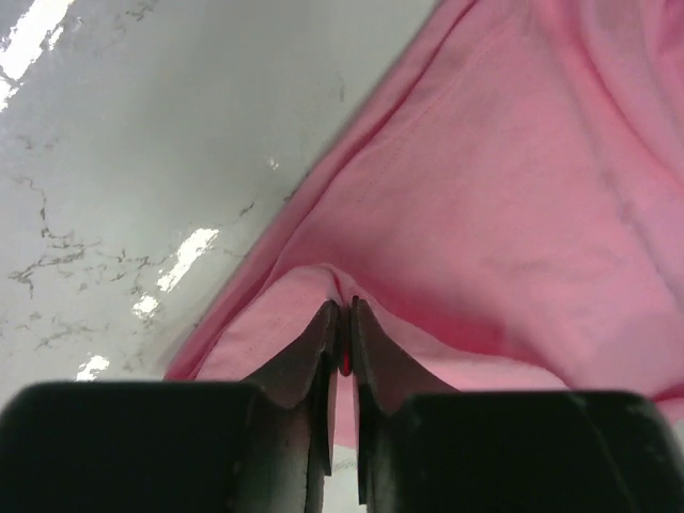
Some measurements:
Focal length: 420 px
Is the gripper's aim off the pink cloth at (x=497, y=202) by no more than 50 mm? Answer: no
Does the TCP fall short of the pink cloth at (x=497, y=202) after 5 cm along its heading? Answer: yes
